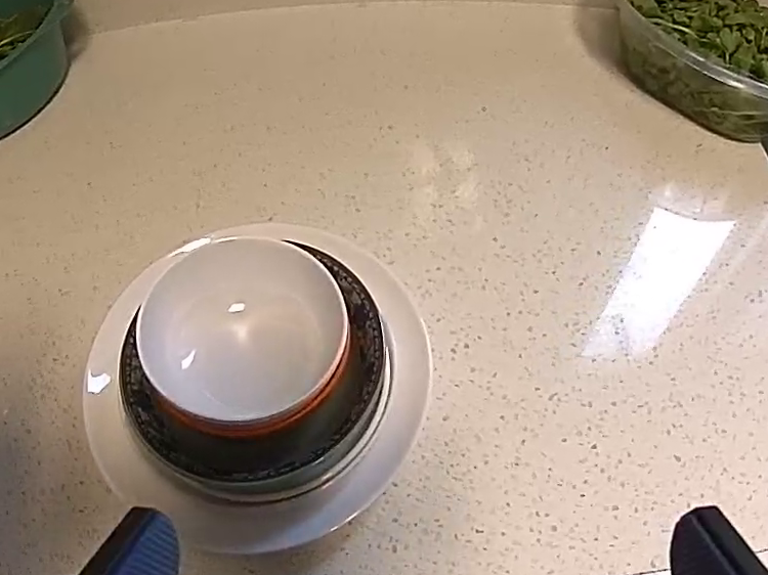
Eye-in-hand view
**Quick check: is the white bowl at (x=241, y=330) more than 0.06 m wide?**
yes

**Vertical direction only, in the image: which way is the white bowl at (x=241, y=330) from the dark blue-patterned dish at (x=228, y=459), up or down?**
up

